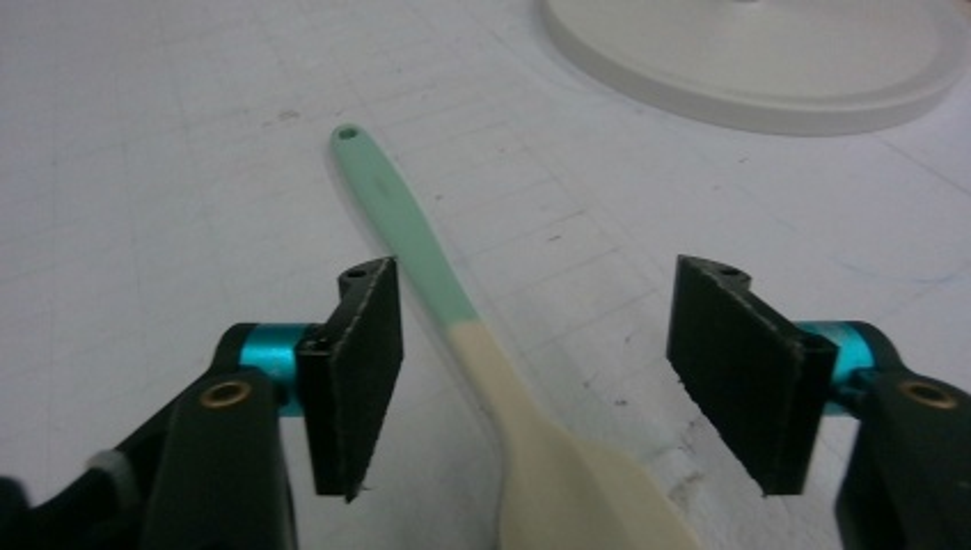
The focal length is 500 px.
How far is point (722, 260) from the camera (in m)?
0.163
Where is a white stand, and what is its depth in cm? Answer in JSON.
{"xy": [800, 67], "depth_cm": 21.4}
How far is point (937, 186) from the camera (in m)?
0.186
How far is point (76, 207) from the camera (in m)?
0.175
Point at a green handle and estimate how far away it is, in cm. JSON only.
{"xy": [379, 189], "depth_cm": 17.6}
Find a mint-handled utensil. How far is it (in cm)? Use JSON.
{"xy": [585, 503], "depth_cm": 11.5}
